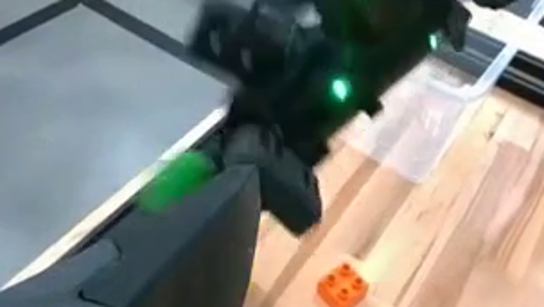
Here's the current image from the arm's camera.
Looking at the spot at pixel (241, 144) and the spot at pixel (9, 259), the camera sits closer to the spot at pixel (241, 144).
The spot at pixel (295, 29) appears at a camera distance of 31.2cm.
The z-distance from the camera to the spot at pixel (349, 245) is 55.6cm.
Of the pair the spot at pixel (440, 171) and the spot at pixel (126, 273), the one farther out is the spot at pixel (440, 171).
